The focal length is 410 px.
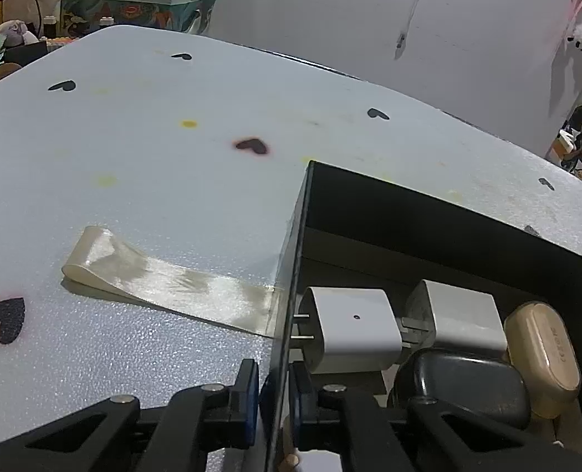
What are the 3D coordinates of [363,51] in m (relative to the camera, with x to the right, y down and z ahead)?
(0.213, -0.543, 1.113)

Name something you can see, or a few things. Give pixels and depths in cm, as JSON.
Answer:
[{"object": "black case", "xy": [465, 385], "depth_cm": 17.6}, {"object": "beige case", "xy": [545, 352], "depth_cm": 19.7}, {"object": "black open box", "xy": [454, 213], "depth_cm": 22.7}, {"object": "white table", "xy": [110, 147], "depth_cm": 30.4}, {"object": "shiny beige ribbon", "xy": [166, 280], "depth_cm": 22.0}]

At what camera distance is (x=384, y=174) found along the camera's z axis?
1.215 feet

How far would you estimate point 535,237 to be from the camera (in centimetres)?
22.9

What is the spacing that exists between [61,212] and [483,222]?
0.863 feet

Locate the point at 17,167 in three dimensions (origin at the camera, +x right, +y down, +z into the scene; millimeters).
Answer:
(-205, -56, 261)

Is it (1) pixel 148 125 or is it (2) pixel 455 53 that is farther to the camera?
(2) pixel 455 53

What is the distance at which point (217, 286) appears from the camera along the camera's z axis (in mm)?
228

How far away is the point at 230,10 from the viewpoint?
1.098 metres

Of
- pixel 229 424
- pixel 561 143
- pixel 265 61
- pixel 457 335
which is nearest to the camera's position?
pixel 229 424

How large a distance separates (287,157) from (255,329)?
18.0cm

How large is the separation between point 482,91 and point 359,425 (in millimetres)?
1266

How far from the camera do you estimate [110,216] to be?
0.248 meters

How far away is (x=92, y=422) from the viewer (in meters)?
0.076

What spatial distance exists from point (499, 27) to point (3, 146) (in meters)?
1.210

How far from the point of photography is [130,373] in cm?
17.6

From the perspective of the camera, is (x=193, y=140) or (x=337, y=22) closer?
(x=193, y=140)

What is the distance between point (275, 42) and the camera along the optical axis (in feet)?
3.742
